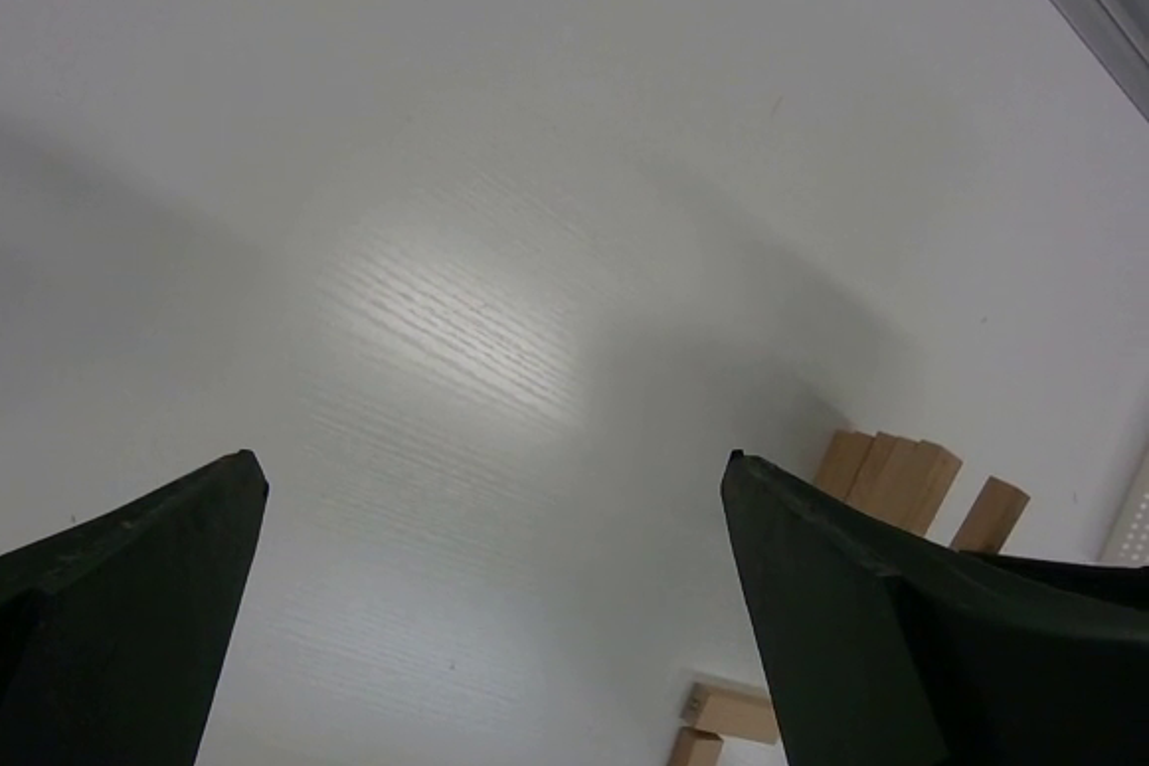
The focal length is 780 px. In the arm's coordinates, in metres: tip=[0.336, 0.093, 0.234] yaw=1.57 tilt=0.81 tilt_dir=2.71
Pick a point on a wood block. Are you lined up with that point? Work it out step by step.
Wood block: at (695, 757)
Going straight down, the gripper lands at: (306, 346)
Error right in the picture ≈ 0.225 m
Error up in the picture ≈ -0.275 m
Picture right, in the arm's axes = (cos(yaw), sin(yaw)) = (cos(1.57), sin(1.57)) = (0.001, 1.000)
Picture up, in the arm's axes = (-sin(yaw), cos(yaw)) = (-1.000, 0.001)
Move = error right × picture right + error up × picture up = 0.225 × (0.001, 1.000) + (-0.275) × (-1.000, 0.001) = (0.275, 0.225) m
Target = tip + move = (0.336, 0.093) + (0.275, 0.225) = (0.611, 0.318) m
Distance to move = √(0.275² + 0.225²) = 0.355 m
Lined up (within 0.02 m)? 0.355 ≥ 0.02, so no
